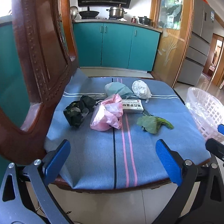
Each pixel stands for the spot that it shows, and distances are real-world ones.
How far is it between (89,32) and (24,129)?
152.1 cm

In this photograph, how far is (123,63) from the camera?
1.510 meters

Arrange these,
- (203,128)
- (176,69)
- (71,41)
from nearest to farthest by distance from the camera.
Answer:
(203,128), (71,41), (176,69)

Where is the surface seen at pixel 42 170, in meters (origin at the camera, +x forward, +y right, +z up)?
(0.058, -0.053, -0.045)

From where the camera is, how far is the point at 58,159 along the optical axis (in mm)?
79

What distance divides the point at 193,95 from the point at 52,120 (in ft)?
1.484

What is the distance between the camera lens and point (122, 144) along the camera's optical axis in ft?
0.708

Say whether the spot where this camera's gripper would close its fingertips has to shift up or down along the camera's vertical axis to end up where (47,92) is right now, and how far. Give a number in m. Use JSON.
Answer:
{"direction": "up", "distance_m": 0.071}

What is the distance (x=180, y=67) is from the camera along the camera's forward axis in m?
0.935

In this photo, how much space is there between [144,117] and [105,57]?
1.460 m

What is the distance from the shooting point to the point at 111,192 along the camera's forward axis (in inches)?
5.86

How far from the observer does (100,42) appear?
1.255 metres

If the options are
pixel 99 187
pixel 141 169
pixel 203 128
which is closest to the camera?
pixel 99 187

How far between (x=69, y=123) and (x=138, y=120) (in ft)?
0.510

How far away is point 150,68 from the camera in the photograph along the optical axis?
5.190ft

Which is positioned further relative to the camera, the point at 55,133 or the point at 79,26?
the point at 79,26

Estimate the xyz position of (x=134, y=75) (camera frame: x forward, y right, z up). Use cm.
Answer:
(150.9, 34.1, 55.2)

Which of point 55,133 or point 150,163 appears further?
point 55,133

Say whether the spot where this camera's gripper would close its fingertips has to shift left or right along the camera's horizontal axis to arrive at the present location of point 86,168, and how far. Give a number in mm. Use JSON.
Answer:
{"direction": "left", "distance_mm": 47}

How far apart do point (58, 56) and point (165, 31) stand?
5.299 feet

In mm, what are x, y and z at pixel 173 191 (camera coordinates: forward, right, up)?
(424, 376, -484)

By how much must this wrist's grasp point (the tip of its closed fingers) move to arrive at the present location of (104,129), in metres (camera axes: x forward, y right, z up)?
(0.099, -0.018, -0.004)

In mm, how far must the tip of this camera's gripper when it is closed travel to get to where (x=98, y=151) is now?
86

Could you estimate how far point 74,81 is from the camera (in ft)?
1.178

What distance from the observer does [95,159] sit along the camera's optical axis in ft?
0.611

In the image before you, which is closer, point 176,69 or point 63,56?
point 63,56

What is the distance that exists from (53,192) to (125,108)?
57.7 cm
